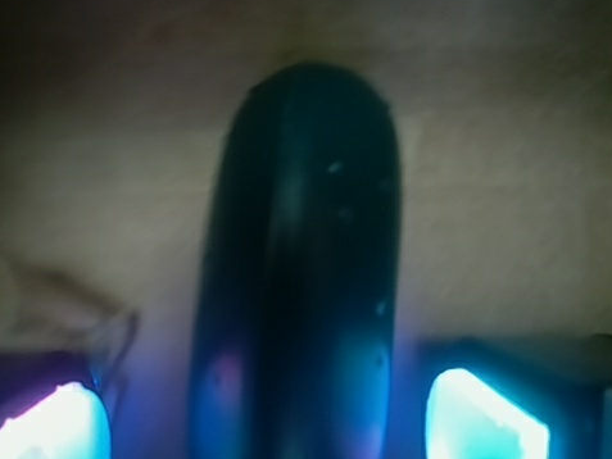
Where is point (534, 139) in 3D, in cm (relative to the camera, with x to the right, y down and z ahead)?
(4.6, -1.8, 9.0)

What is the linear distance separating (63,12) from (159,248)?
0.178 feet

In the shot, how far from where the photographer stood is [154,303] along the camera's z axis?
78 mm

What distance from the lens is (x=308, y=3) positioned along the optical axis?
0.286 ft

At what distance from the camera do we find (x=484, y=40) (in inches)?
3.52

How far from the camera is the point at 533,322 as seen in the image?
0.280 feet

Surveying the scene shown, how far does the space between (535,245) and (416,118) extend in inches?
1.36

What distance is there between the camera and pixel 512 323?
0.085 m

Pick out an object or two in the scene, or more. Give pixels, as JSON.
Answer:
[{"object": "plastic pickle", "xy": [299, 291]}]

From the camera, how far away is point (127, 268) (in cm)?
7.8

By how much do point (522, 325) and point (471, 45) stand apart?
0.057m

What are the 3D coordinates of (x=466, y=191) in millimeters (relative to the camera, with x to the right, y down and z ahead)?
(31, -7, 87)

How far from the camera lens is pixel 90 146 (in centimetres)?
7.9

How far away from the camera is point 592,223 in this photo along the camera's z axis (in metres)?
0.090

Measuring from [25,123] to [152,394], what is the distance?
0.199 ft
